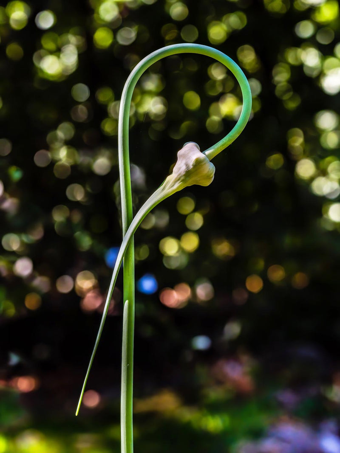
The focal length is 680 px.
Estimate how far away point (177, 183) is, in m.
0.363
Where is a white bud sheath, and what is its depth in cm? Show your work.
Position in the image: (190, 169)
Edge pixels: (166, 190), (205, 155)
Size in pixels = sqrt((205 - 166)**2 + (190 - 155)**2) = 52 px
Real size ~ 2.8 cm
Distance from the camera = focal length * real size / size in pixels = 680 * 2.8 / 52 = 36.6 cm
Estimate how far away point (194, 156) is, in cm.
36.1
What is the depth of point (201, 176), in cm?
36.6
